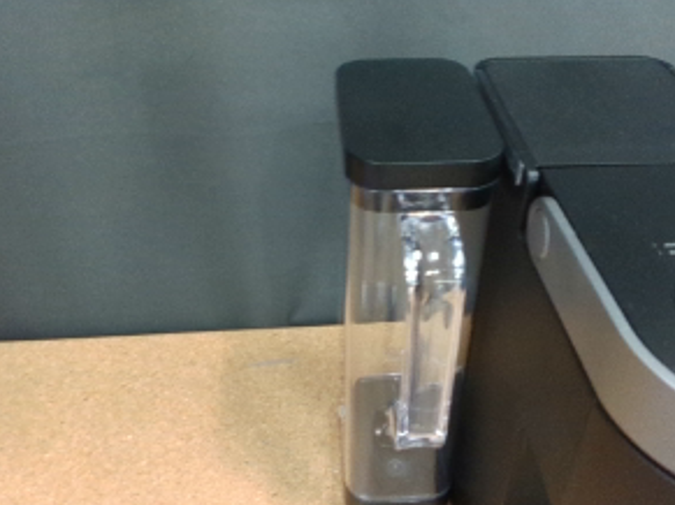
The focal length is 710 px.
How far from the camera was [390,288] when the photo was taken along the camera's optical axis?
14.61 inches

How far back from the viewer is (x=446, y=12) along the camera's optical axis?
0.538m

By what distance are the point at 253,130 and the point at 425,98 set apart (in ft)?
0.764

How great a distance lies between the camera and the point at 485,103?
38.6cm

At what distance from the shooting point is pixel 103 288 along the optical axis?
2.131ft

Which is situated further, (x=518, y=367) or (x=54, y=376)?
(x=54, y=376)

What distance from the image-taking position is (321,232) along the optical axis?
0.637 m

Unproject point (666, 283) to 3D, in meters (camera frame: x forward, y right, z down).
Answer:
(0.259, 0.120, 0.011)

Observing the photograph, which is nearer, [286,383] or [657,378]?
[657,378]

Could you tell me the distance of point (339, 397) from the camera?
0.609 metres

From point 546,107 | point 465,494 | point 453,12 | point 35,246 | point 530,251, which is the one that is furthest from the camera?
point 35,246

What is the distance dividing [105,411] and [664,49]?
0.553m

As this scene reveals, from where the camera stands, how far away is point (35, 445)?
56.8cm

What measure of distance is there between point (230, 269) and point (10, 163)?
0.199 meters

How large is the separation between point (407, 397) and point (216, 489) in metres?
0.234

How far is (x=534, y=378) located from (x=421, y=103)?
15.3 cm

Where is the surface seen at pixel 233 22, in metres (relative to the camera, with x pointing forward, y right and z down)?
(0.533, -0.077, -0.171)

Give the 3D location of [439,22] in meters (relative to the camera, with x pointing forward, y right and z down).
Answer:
(0.541, 0.077, -0.175)

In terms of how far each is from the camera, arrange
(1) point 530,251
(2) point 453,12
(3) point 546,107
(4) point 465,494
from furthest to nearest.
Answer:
(2) point 453,12 → (4) point 465,494 → (3) point 546,107 → (1) point 530,251

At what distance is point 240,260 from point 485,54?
0.276 metres

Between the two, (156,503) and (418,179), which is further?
(156,503)

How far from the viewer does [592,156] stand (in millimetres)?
333

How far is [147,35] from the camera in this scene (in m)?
0.532
